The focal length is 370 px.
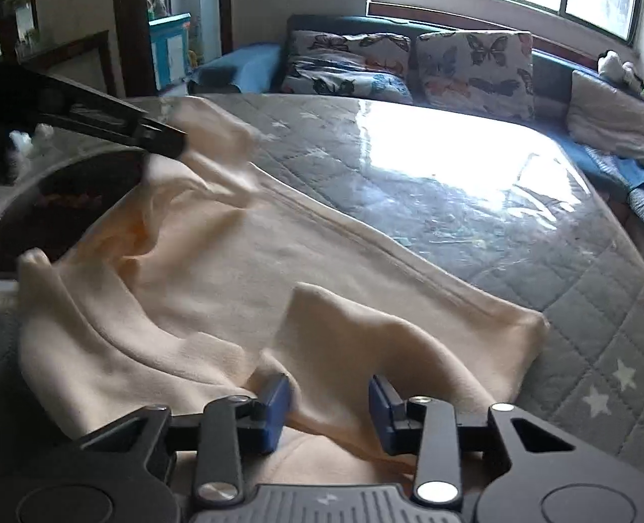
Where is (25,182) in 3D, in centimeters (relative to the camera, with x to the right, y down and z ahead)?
(-39.7, -11.7, 37.7)

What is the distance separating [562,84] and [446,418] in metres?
2.26

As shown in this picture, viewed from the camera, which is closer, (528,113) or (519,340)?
(519,340)

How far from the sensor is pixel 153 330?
167 mm

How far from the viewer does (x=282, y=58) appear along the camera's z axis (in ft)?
5.72

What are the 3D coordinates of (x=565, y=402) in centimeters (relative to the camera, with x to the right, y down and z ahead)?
(14.0, 7.8, 17.0)

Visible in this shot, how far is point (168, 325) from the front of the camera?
0.575 ft

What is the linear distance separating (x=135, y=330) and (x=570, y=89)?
2306 millimetres

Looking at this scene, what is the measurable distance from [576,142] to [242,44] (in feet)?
6.35

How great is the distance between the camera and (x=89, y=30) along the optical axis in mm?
1900

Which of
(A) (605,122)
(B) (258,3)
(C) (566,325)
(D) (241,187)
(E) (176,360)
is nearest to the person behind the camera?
(E) (176,360)

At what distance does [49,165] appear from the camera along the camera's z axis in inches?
15.97

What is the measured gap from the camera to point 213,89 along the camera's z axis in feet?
4.31

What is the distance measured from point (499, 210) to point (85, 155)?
0.50m

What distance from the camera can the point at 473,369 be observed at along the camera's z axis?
0.19 m

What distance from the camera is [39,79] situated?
0.340 feet

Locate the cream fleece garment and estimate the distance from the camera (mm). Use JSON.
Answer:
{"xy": [277, 266], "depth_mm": 248}

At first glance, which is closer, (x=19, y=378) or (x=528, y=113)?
(x=19, y=378)
